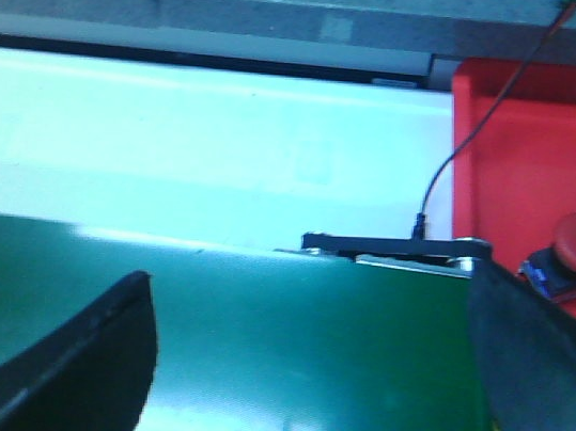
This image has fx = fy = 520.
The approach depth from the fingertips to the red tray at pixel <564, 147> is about 11.6 in.
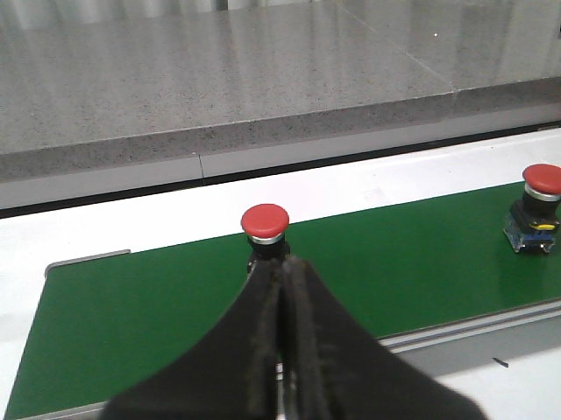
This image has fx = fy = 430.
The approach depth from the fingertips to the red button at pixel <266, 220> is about 7.7 in.
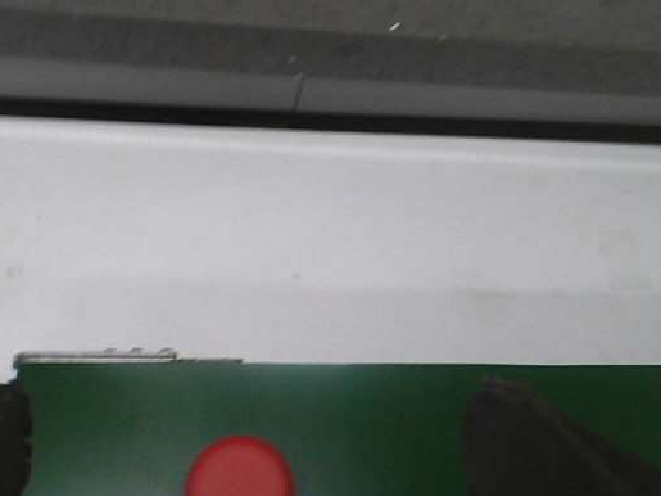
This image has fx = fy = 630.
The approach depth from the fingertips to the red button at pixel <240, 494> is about 3.8 in.
